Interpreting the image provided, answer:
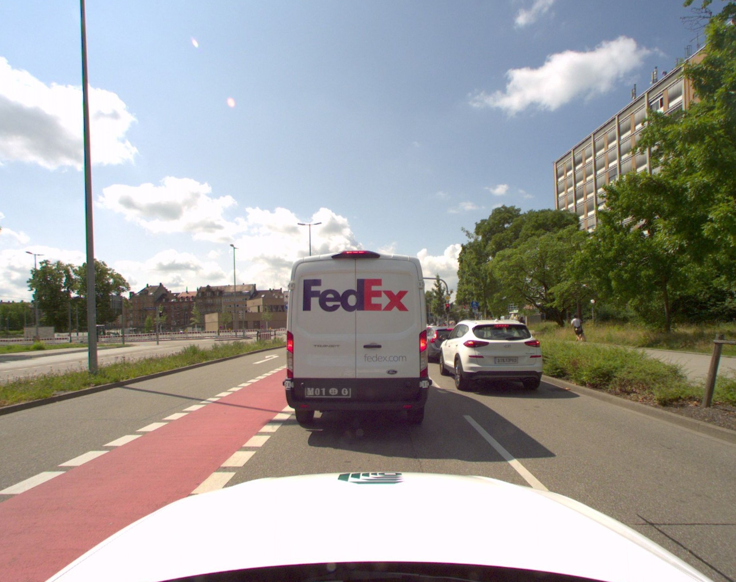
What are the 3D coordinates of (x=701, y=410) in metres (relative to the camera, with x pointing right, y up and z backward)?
(5.13, -1.83, -5.93)

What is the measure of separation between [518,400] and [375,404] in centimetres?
393

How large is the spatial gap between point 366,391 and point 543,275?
102ft

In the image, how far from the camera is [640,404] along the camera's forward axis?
668 centimetres

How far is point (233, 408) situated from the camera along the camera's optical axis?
7.12 m

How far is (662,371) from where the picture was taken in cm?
766

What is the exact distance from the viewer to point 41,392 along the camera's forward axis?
775 centimetres

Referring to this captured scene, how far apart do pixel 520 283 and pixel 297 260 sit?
95.0 feet

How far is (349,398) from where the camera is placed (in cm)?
513

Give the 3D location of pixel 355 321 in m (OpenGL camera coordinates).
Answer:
(-0.17, -0.42, -5.32)

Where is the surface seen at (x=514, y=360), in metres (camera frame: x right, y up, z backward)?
(3.18, -1.50, -8.42)

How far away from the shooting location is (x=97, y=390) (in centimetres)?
905

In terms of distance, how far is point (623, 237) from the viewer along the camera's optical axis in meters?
16.6

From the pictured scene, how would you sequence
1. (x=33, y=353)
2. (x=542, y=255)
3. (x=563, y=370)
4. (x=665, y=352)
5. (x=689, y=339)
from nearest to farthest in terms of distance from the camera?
(x=563, y=370) < (x=665, y=352) < (x=689, y=339) < (x=33, y=353) < (x=542, y=255)

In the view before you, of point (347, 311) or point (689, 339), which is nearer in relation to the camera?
point (347, 311)

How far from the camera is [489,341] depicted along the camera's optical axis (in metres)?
8.52

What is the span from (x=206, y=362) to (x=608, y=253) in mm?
17101

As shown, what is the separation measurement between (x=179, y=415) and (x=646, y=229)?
75.3 feet

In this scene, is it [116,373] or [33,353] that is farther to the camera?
[33,353]

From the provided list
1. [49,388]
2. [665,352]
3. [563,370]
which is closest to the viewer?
[49,388]

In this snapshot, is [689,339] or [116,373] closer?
[116,373]

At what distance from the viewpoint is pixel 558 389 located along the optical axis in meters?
8.93

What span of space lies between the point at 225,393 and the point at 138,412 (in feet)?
7.19
